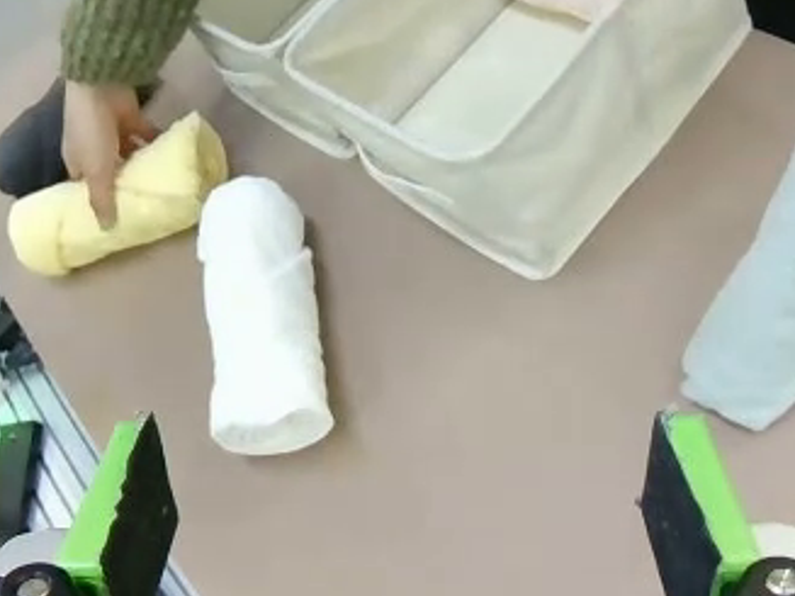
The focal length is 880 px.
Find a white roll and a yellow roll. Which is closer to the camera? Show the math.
White roll: at (258, 280), depth ≈ 62.8 cm
Yellow roll: at (168, 178), depth ≈ 74.1 cm
Comparison: 62.8 < 74.1
Answer: white roll
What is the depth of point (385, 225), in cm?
70.1
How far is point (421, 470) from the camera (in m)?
0.575
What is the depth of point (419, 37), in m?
0.726
